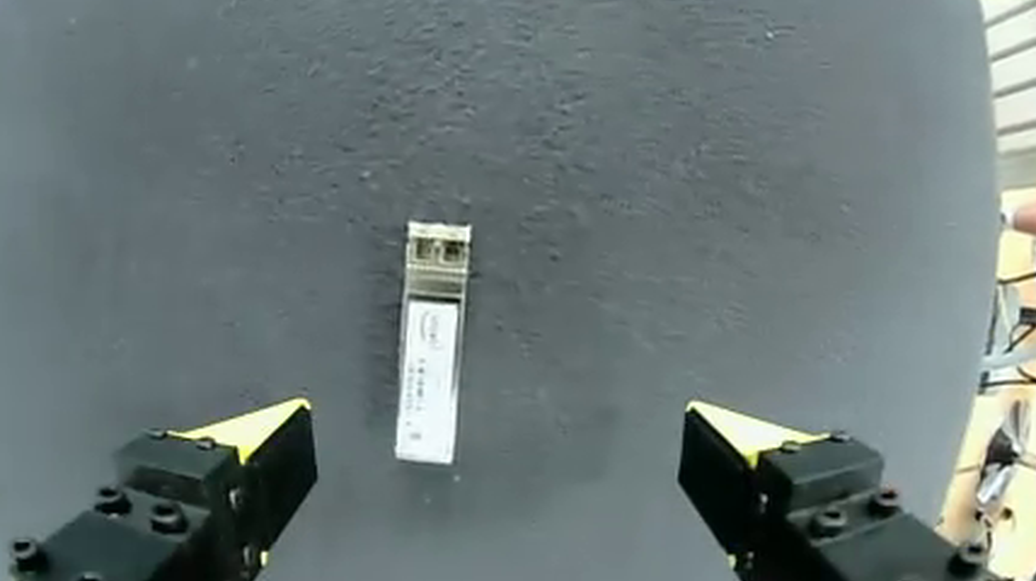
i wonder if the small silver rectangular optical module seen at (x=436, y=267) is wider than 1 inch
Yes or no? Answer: no
